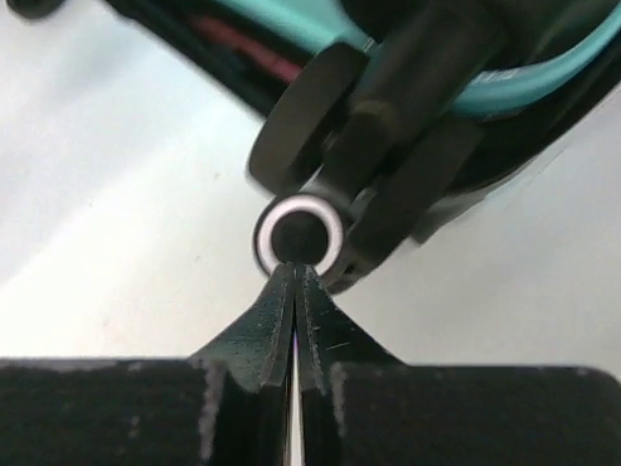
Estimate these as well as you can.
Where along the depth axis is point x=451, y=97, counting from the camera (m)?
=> Around 0.127 m
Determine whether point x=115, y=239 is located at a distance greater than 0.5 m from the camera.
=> No
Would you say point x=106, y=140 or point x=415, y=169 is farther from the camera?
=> Point x=106, y=140
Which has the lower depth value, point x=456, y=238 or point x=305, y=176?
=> Point x=305, y=176
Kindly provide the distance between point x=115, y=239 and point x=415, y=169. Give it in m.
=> Around 0.267 m
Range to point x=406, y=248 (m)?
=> Around 0.290 m
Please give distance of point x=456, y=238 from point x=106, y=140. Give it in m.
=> Around 0.256 m
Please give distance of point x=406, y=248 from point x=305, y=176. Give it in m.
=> Around 0.159 m
